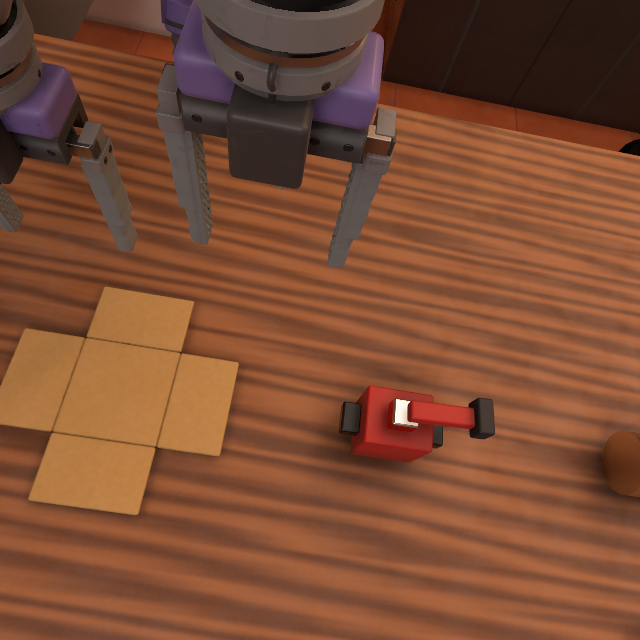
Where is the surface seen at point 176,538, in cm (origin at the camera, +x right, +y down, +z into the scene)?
(-10.6, 16.2, 35.8)

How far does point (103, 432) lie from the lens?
376mm

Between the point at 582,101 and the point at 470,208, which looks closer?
the point at 470,208

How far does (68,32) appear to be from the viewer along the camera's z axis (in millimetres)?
1112

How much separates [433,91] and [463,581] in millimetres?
1743

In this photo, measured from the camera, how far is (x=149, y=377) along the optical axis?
1.307ft

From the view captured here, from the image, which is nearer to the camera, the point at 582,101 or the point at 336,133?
the point at 336,133

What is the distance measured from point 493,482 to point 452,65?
1.63 meters

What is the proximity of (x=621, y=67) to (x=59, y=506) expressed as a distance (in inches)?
77.03

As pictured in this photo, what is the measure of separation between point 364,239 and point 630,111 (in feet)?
5.76

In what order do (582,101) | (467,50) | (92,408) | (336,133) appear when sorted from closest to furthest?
(336,133) < (92,408) < (467,50) < (582,101)

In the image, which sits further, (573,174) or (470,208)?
(573,174)

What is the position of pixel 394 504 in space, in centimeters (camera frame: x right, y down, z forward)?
(6.0, 14.9, 38.9)

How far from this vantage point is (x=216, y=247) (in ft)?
1.52

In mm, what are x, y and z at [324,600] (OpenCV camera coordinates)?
(3, 206, 354)

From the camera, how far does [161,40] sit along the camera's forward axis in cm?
167.0

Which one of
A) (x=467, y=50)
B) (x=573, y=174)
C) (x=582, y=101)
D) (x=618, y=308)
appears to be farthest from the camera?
(x=582, y=101)

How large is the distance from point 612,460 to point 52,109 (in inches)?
19.06

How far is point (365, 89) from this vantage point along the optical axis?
0.618 feet

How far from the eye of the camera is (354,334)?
1.463 feet

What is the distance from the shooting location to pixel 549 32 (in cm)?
150.9

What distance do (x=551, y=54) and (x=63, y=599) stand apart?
73.85 inches

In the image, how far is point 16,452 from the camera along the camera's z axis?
1.206 feet
